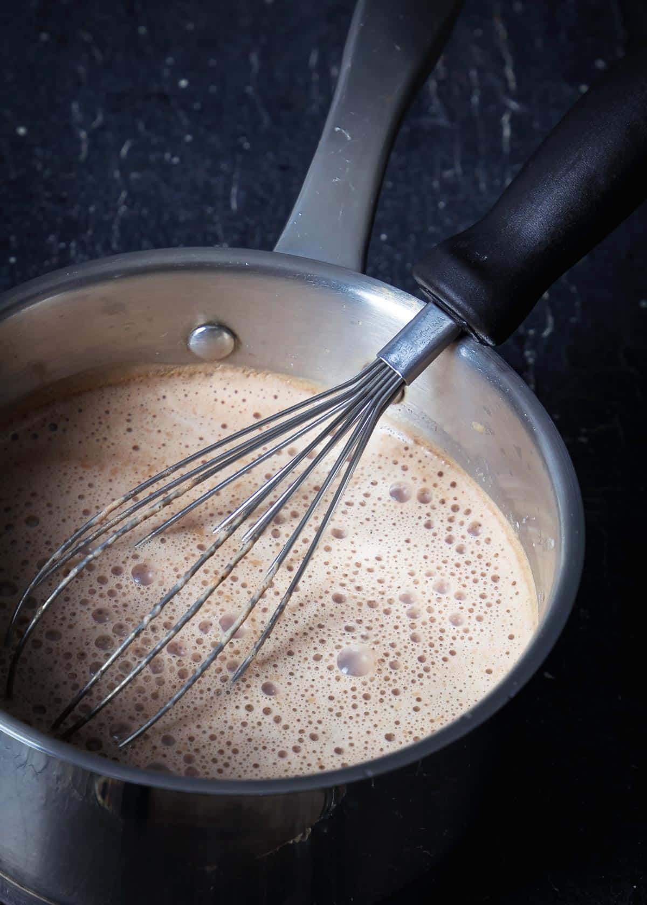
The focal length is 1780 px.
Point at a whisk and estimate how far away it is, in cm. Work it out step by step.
Location: (162, 491)
Edge pixels: (10, 693), (452, 320)
Apparent span = √((452 - 10)² + (693 - 320)²) = 578 px
True span ≈ 14.5 cm
Distance = focal length · true span / apparent span = 1780 · 14.5 / 578 = 44.7 cm
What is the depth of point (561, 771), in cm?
46.0
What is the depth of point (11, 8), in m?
0.611
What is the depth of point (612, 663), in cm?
47.7
